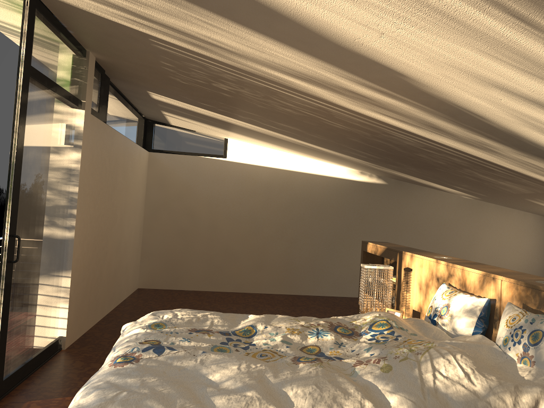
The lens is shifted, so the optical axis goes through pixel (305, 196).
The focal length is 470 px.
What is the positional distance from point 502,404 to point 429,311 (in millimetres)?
1375

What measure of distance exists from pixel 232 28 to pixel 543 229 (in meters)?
6.83

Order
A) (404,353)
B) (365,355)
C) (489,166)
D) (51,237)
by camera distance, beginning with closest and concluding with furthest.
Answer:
(404,353)
(365,355)
(51,237)
(489,166)

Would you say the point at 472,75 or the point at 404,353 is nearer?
the point at 404,353

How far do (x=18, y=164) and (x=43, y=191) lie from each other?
44cm

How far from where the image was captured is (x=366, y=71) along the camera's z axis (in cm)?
294

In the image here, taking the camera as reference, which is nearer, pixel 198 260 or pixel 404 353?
pixel 404 353

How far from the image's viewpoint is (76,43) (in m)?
3.68

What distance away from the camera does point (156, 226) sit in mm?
6834

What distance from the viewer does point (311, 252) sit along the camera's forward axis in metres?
7.16

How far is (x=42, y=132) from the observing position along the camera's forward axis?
3.17 m

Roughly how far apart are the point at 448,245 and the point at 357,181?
1.79m

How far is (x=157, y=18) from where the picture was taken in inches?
112

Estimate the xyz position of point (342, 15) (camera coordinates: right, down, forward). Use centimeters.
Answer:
(18, -87, 225)

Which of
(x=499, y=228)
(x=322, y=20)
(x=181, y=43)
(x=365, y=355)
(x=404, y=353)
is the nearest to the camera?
(x=404, y=353)

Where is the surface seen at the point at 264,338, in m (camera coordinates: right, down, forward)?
(-0.21, 0.74, 2.46)

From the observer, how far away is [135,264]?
6440 millimetres

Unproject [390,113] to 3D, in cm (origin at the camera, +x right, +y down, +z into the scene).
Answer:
(68, -67, 374)

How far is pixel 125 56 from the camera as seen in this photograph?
382 cm

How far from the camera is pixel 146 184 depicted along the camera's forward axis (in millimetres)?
6826

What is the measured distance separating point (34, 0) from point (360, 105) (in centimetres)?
232

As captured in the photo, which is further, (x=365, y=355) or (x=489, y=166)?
(x=489, y=166)

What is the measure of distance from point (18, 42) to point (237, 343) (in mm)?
3645
